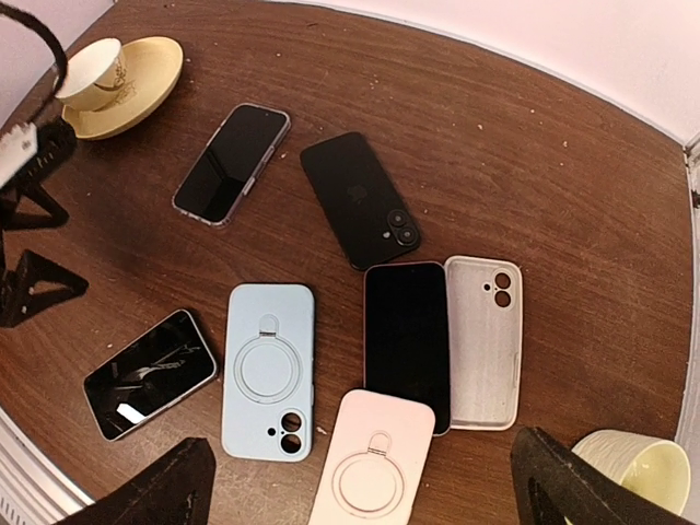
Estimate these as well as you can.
Q: How much is the width of the dark phone @ (373, 224) in centimetres? A rough figure will do.
A: 7
Q: The light blue case @ (268, 369) and the dark phone @ (373, 224): which is further from the camera?
A: dark phone
Q: How far from the camera would you say the white case @ (485, 328) is in centimetres? A rough figure will do.
A: 31
Q: How far does the pink phone case @ (383, 432) lie from the point of view of this shot in centimetres? A rough figure will do.
A: 26
